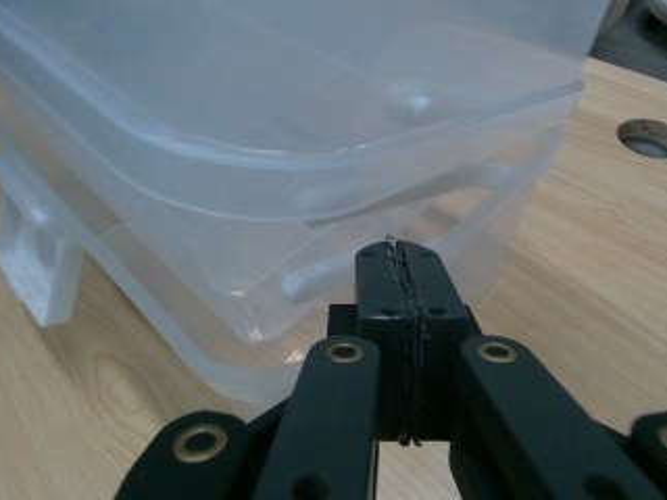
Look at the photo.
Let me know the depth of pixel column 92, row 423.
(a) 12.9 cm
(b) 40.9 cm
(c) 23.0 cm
(c) 23.0 cm
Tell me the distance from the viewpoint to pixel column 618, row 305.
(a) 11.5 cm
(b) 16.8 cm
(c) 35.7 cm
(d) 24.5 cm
(d) 24.5 cm
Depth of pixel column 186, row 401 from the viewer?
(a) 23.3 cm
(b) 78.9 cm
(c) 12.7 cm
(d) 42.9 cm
(a) 23.3 cm
